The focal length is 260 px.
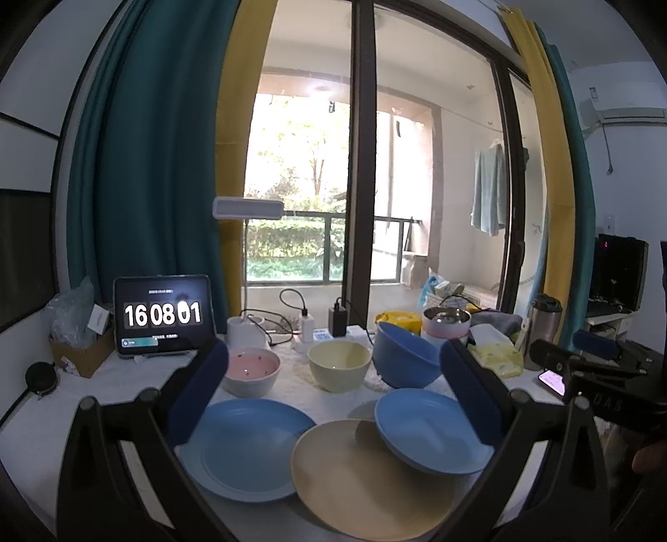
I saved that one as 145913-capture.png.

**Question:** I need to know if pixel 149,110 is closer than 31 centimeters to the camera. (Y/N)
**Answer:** N

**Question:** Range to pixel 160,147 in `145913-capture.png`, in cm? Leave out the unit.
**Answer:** 44.8

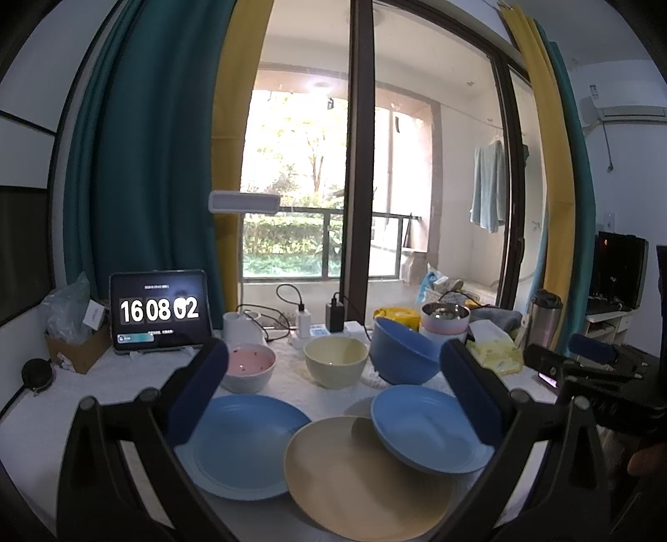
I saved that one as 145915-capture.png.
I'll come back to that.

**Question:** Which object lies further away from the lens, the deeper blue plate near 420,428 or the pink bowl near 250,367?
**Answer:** pink bowl

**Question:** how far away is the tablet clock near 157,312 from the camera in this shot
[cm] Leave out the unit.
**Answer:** 46.8

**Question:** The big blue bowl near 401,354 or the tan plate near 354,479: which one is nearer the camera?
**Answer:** tan plate

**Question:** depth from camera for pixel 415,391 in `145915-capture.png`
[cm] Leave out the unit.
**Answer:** 35.9

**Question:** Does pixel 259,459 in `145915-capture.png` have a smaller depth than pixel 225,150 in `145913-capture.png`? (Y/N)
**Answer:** Y

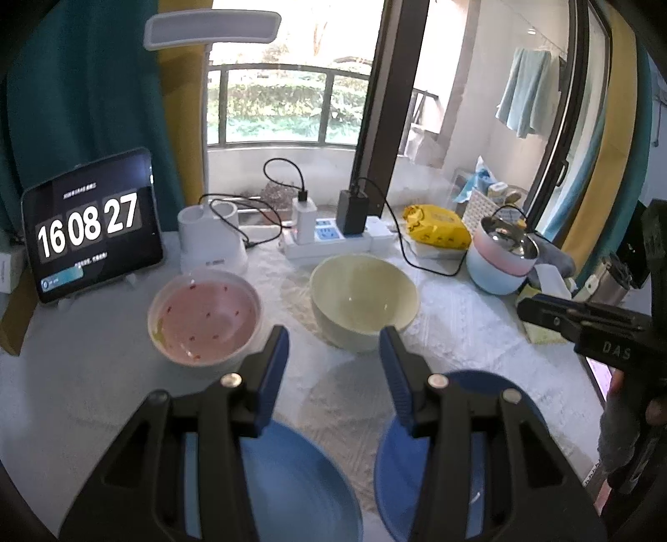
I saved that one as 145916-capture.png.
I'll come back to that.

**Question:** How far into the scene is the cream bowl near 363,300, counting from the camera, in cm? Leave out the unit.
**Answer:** 32.8

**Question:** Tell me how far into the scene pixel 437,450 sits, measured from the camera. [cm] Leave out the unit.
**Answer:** 5.0

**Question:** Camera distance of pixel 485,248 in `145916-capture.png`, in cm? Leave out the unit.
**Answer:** 34.1

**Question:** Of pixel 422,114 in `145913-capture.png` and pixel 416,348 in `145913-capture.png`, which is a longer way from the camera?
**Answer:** pixel 422,114 in `145913-capture.png`

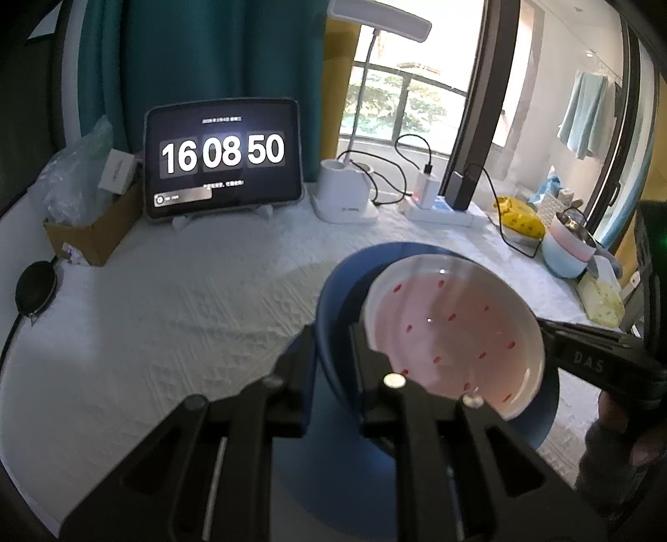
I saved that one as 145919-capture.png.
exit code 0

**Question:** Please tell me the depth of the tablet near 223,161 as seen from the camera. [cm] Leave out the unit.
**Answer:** 33.0

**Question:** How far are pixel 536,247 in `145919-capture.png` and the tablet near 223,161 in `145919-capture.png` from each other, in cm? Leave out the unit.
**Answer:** 63.4

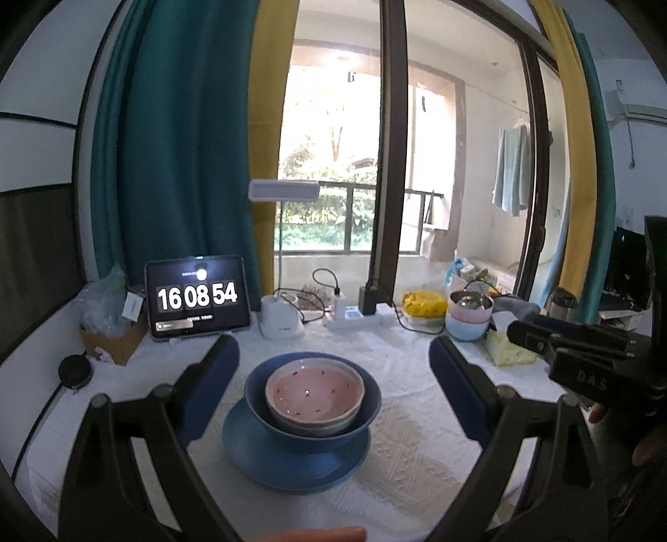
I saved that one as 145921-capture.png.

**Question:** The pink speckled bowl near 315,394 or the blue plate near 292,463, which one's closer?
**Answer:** blue plate

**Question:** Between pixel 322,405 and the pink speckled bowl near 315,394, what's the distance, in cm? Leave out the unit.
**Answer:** 2.0

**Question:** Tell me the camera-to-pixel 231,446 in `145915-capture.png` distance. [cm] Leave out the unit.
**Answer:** 26.0

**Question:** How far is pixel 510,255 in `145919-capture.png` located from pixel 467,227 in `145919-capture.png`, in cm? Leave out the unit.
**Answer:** 10.4

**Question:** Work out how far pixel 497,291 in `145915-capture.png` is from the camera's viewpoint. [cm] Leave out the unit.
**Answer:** 110.2

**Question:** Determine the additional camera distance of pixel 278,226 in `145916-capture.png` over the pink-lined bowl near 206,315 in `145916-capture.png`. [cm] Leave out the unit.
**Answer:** 16.6

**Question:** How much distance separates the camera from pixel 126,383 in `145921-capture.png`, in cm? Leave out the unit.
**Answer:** 32.5

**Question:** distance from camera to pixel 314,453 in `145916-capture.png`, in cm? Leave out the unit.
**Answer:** 16.2

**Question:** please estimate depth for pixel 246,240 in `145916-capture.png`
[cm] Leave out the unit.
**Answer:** 40.1

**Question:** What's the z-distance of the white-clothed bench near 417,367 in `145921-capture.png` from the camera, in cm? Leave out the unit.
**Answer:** 48.6

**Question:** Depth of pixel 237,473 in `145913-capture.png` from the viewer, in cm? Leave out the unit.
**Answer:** 22.2

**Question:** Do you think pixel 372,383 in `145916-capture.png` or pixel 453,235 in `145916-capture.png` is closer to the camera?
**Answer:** pixel 372,383 in `145916-capture.png`

